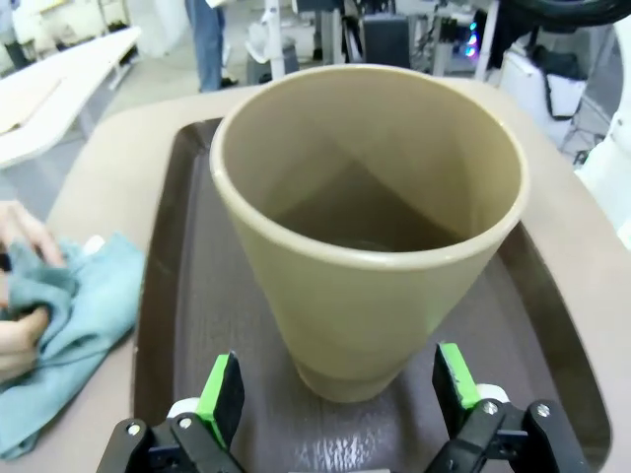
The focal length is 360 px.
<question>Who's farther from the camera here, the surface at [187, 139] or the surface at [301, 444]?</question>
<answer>surface at [187, 139]</answer>
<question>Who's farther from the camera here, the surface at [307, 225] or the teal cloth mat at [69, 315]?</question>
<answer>teal cloth mat at [69, 315]</answer>
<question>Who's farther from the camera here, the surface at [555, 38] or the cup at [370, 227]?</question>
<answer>surface at [555, 38]</answer>
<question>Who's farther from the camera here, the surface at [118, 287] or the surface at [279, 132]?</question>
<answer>surface at [118, 287]</answer>
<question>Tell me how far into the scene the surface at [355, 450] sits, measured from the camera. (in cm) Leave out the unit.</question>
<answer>17.6</answer>
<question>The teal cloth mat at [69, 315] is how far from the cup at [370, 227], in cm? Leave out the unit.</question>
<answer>22.8</answer>
